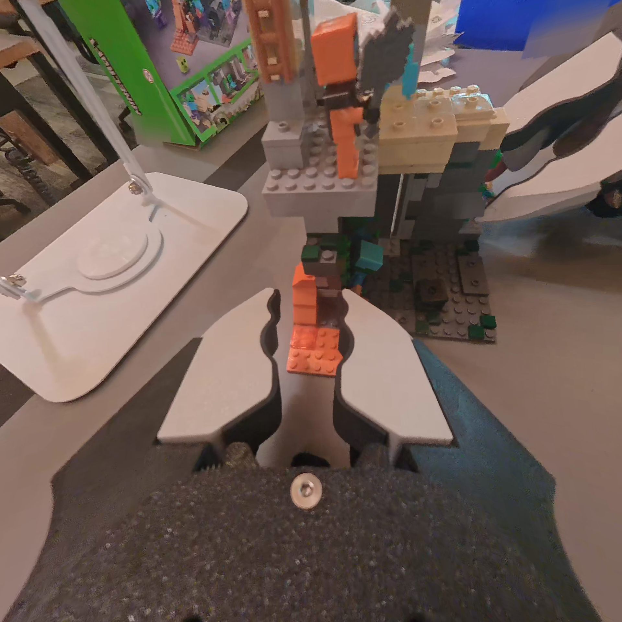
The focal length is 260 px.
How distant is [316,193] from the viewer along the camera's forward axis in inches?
4.05

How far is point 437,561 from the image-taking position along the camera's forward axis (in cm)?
4.1

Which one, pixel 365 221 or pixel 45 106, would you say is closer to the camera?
pixel 365 221

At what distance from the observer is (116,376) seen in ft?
0.60

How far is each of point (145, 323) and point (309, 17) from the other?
0.20 m

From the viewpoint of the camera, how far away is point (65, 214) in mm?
289

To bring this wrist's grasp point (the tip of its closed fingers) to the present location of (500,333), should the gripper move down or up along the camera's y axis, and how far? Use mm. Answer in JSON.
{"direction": "down", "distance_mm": 23}

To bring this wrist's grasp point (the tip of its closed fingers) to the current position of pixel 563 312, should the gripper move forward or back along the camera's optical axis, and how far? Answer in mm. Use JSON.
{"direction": "forward", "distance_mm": 25}

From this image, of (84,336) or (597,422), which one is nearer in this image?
(597,422)

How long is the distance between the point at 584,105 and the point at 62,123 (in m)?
3.19

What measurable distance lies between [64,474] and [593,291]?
0.35 m

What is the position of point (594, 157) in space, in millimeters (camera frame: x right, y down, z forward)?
(147, -79, 135)

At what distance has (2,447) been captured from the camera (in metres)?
0.17

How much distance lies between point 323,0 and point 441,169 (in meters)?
0.42

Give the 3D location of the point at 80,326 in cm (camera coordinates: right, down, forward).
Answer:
(-18.1, 1.2, 20.4)

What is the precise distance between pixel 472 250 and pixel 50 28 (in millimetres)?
307

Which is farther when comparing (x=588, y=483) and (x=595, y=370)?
(x=595, y=370)

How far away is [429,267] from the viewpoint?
0.19 meters

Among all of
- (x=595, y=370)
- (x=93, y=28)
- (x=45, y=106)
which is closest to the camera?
(x=595, y=370)

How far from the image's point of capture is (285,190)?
10.5 centimetres

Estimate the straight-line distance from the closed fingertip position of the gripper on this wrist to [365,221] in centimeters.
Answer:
5.4

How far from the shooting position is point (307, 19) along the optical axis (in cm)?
8.5

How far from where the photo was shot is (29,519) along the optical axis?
146 mm

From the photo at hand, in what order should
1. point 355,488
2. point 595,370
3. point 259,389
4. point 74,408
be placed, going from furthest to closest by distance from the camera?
1. point 74,408
2. point 595,370
3. point 259,389
4. point 355,488

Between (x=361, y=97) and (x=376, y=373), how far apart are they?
0.09m

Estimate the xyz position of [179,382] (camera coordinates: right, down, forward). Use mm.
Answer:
(-38, 21, 75)

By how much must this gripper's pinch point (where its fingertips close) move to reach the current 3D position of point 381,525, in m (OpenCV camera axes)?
(0.013, 0.046, -0.099)
